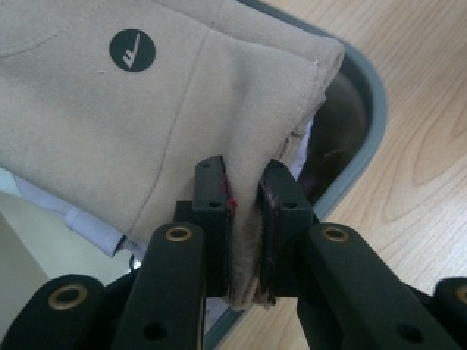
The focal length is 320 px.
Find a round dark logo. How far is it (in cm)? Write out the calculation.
Location: (131, 46)
Opposite edges: (109, 50), (154, 50)
Span in the image = 154 − 109 = 45 px
True span ≈ 1.9 cm
Depth = focal length × true span / span in the image = 320 × 1.9 / 45 = 13.5 cm
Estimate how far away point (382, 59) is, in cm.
21.3
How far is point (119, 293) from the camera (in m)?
0.07
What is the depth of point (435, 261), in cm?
16.6
